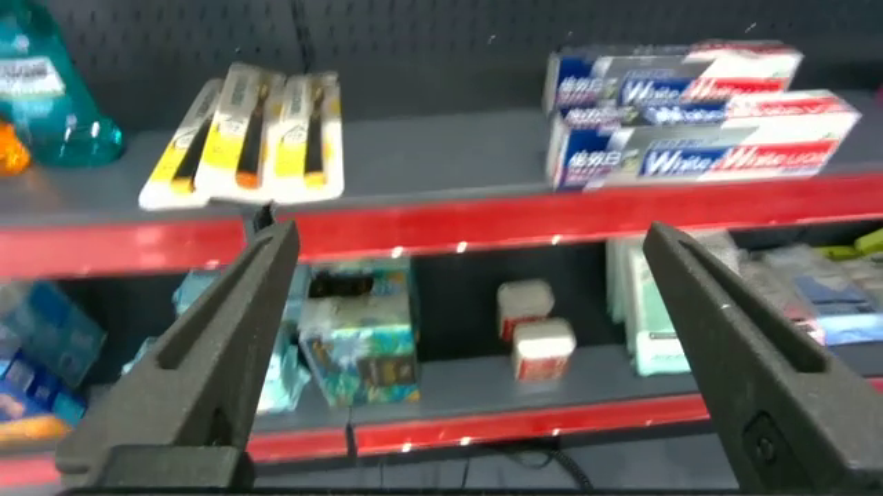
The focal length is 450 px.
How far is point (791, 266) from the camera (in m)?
0.79
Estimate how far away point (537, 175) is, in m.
0.39
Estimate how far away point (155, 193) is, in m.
0.37
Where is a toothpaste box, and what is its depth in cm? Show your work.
Pixel: (755, 137)
Edge pixels: (700, 102), (705, 181)
Apparent size = √((705 - 700)² + (181 - 102)²) = 79 px
True size ≈ 6.3 cm
Depth = focal length · true size / apparent size = 450 · 6.3 / 79 = 35.9 cm
